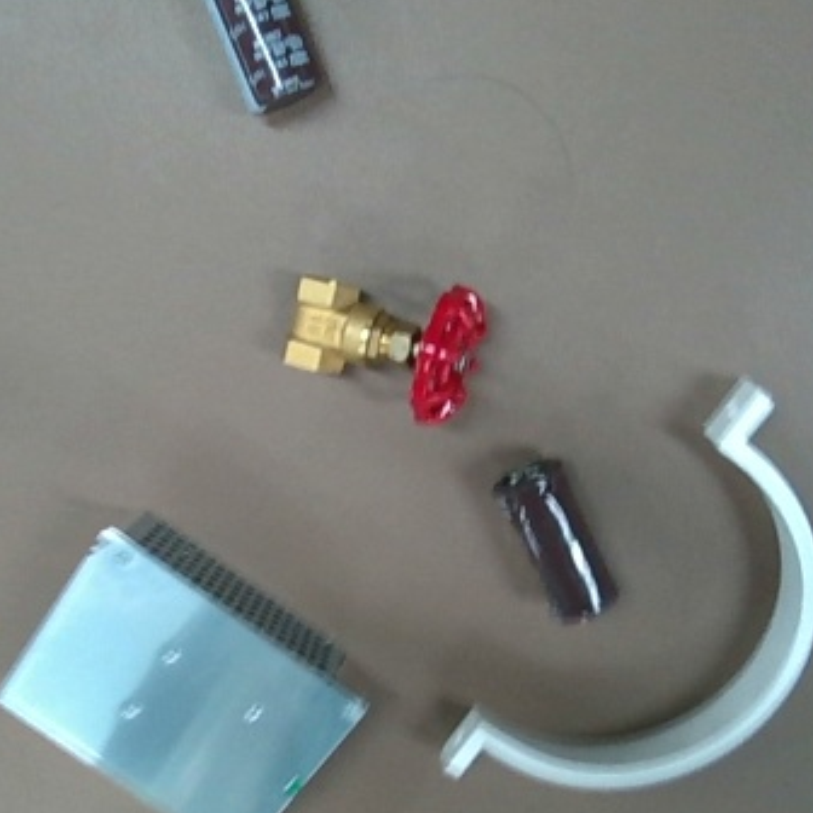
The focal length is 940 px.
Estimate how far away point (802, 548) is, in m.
0.355
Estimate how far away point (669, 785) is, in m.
0.420
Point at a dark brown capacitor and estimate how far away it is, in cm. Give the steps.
Position in the image: (552, 540)
Endpoints: (522, 465), (595, 615)
Apparent size = √((595 - 522)² + (615 - 465)²) = 167 px
Real size ≈ 6.7 cm
Distance from the camera = focal length · real size / apparent size = 940 · 6.7 / 167 = 37.7 cm
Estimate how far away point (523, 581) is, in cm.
40.0
